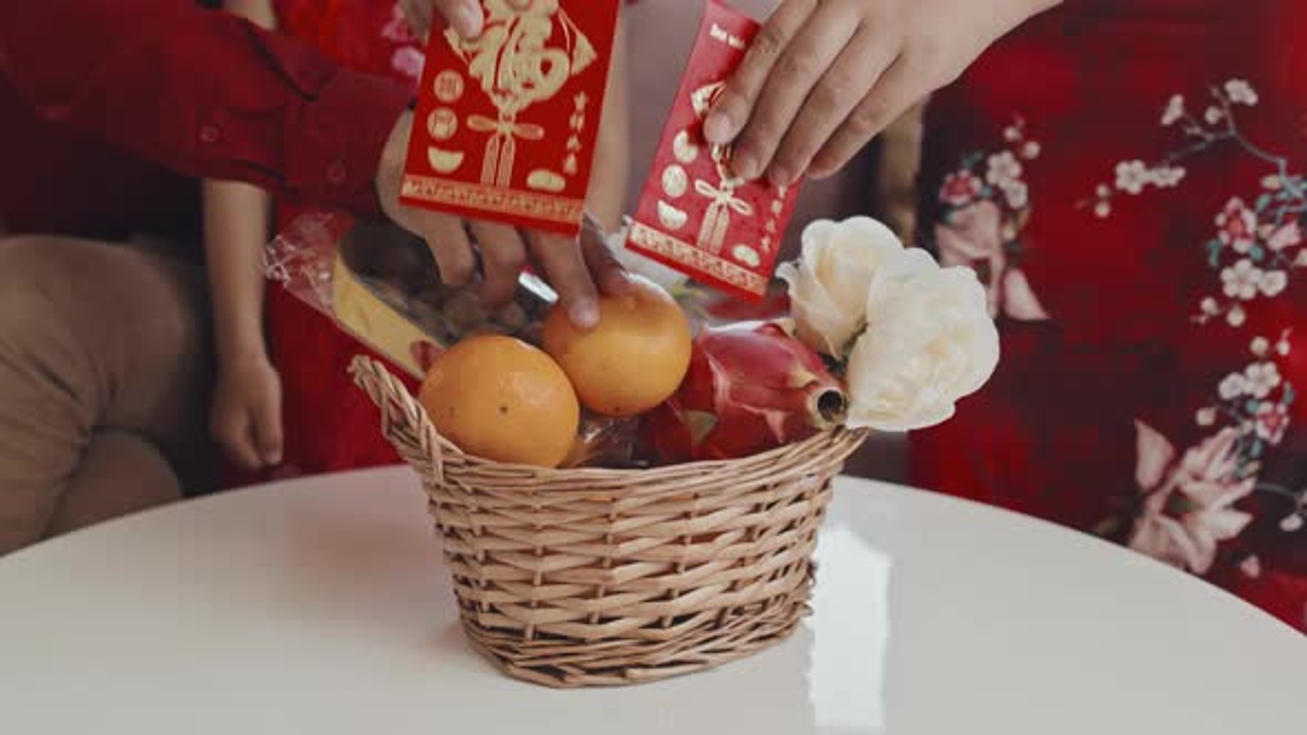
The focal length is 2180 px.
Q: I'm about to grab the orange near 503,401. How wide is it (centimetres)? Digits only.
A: 7.3
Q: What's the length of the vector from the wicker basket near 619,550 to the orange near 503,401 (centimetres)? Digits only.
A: 8.6
